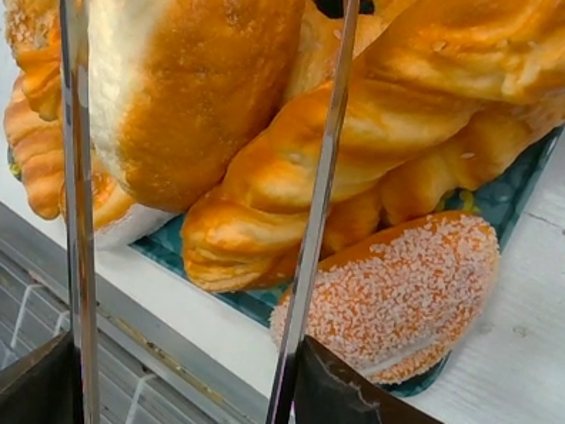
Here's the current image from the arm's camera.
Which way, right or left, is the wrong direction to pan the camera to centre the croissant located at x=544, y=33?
Left
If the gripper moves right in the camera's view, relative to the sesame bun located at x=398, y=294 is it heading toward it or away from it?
Toward it
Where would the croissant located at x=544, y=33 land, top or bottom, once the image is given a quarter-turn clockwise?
Bottom
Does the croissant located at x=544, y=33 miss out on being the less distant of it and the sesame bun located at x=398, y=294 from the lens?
No
